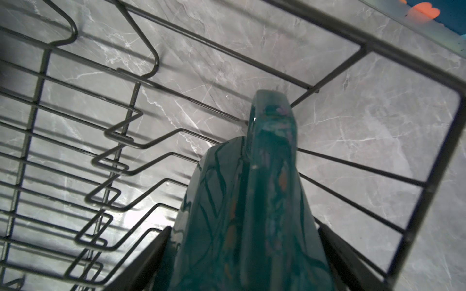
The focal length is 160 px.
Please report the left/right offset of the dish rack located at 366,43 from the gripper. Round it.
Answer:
I'd say 0.05m right.
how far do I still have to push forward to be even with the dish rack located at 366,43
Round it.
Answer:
Approximately 0.02m.
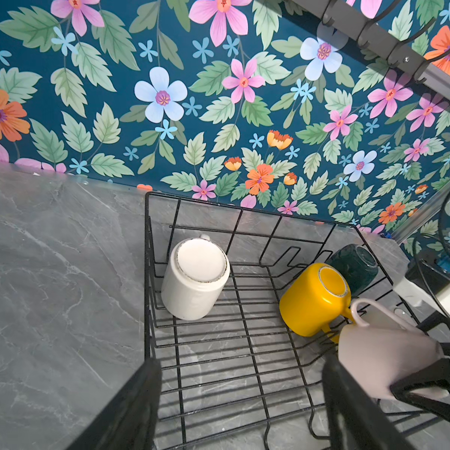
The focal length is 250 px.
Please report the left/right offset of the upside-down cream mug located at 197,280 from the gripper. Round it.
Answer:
I'd say 0.06m left.
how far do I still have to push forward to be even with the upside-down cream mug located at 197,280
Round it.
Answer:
Approximately 0.19m.
